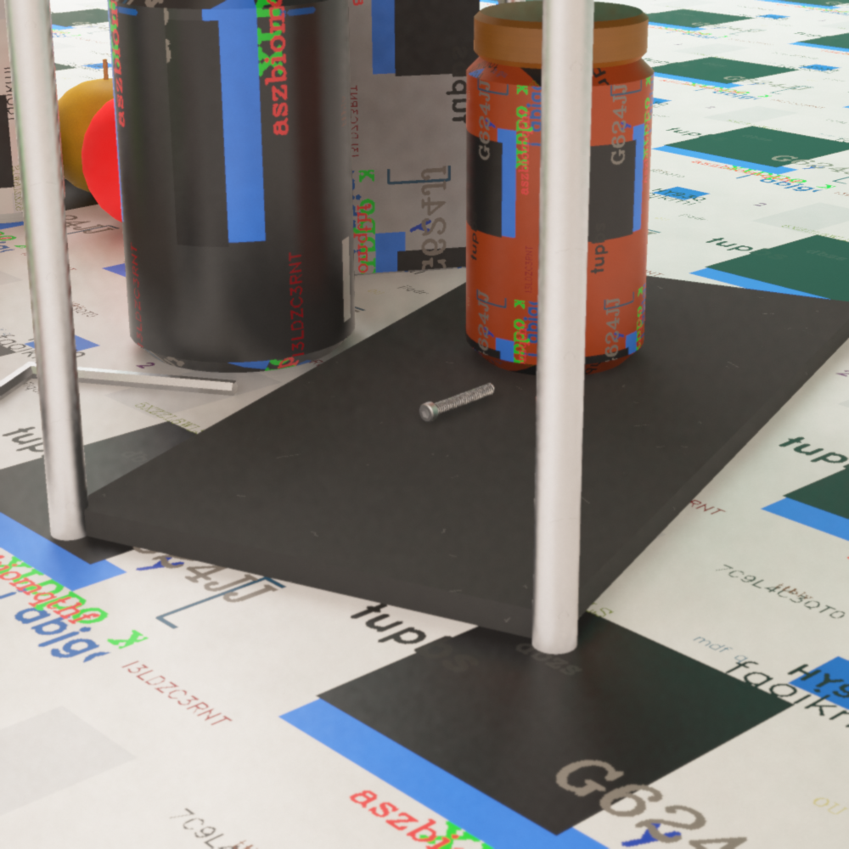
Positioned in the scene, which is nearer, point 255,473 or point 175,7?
point 255,473

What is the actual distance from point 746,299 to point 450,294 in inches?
4.61

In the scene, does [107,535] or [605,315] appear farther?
[605,315]

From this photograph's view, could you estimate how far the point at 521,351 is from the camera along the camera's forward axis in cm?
61.5

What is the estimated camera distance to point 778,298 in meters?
0.708

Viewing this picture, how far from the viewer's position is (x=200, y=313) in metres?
0.640

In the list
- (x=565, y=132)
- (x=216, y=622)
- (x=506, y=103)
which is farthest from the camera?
(x=506, y=103)

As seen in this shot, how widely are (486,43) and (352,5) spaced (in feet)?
0.504

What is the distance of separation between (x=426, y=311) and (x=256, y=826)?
13.54 inches

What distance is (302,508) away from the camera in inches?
20.29

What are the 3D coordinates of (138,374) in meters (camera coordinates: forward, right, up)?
(0.637, -0.101, 0.018)

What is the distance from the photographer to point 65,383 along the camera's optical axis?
0.500 m

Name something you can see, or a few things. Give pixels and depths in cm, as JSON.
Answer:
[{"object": "jar", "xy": [516, 185], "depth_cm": 59.6}]

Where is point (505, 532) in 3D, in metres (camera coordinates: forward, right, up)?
(0.499, 0.023, -0.030)

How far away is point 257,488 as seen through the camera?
1.738 feet

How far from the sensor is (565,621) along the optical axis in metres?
0.447

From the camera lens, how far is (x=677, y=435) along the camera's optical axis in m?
0.568

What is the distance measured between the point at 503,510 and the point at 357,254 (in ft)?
0.912
